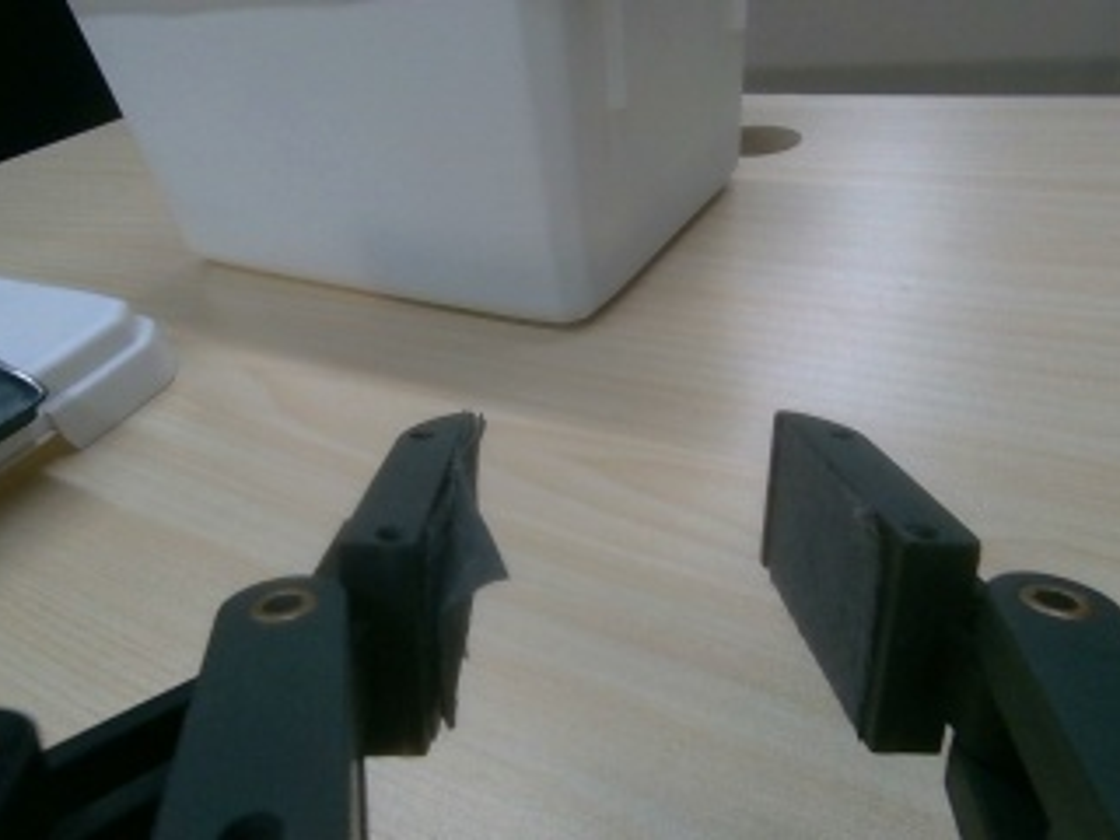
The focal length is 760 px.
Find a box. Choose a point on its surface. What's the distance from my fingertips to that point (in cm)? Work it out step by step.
Where the fingertips would meet: pixel (615, 464), depth ≈ 11.2 cm
Box: pixel (425, 141), depth ≈ 24.2 cm
Forward = object depth − fingertip depth = 24.2 − 11.2 = 13.0 cm
Right of the fingertips ≈ -5.0 cm
Down from the fingertips ≈ -9.5 cm
Total distance = √(forward² + right² + down²) = √(13.0² + (-5.0)² + (-9.5)²) = 16.9 cm
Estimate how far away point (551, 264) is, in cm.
24.8
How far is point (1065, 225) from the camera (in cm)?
28.7
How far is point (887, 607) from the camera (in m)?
0.07
